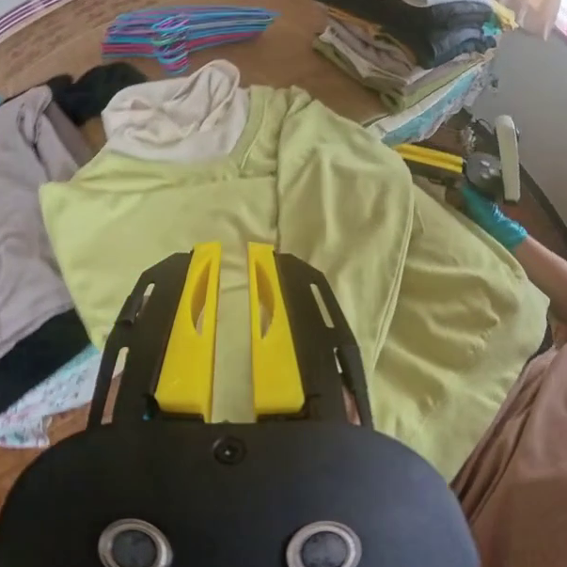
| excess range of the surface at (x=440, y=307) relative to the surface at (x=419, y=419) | 1.7 inches. |
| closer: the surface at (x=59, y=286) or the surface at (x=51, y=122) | The surface at (x=59, y=286). |
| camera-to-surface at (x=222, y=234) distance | 14.5 inches. |
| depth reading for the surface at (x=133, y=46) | 18.3 inches. |
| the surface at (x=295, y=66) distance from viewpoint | 21.2 inches. |
